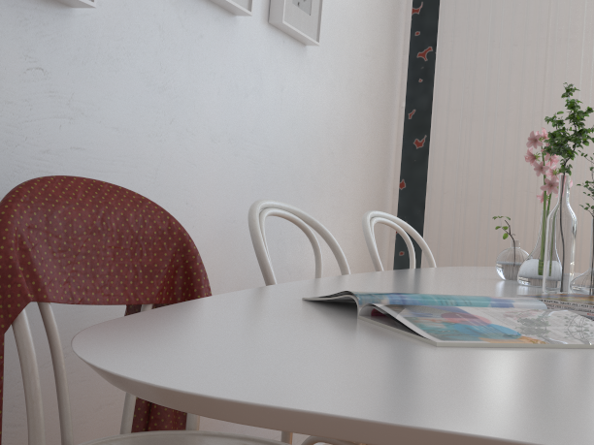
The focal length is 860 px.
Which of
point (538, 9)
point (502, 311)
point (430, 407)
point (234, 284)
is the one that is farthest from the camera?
point (538, 9)

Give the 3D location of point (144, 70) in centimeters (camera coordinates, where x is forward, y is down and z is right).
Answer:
(192, -34, -33)

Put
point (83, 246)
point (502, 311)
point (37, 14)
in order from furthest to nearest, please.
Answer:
1. point (37, 14)
2. point (83, 246)
3. point (502, 311)

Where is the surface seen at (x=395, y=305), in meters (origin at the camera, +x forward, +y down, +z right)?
(0.97, 0.09, 0.11)

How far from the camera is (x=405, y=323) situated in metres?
0.89

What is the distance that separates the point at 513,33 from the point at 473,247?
937 millimetres

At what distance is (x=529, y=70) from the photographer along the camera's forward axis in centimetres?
358

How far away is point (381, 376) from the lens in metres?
0.65

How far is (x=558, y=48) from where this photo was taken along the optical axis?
353cm

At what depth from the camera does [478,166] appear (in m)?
3.68

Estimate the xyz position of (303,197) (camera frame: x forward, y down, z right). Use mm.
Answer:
(2858, -84, 22)

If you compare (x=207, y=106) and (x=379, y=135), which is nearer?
(x=207, y=106)

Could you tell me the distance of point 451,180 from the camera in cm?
371

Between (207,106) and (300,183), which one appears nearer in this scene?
(207,106)

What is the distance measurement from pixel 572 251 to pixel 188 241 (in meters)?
0.73

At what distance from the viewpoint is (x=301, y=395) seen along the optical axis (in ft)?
1.85

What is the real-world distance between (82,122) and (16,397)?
53 centimetres

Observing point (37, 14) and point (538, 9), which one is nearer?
point (37, 14)

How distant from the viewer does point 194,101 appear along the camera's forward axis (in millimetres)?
2139

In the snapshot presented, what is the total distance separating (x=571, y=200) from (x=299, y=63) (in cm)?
145

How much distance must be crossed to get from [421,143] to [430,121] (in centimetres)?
11

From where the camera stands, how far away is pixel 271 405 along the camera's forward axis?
0.53 m

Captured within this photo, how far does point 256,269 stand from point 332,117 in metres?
0.76
